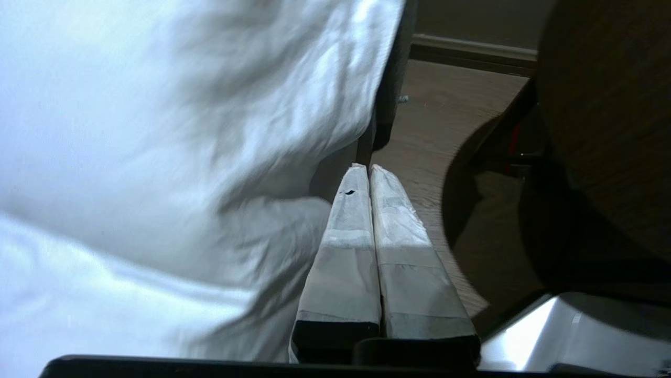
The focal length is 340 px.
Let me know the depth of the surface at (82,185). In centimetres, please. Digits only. 14.6
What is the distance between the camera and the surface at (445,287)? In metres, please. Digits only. 0.083
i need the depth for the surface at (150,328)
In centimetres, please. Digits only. 18.8
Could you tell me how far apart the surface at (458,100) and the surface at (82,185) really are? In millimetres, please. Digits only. 793
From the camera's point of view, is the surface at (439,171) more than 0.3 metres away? yes
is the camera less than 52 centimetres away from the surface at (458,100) no
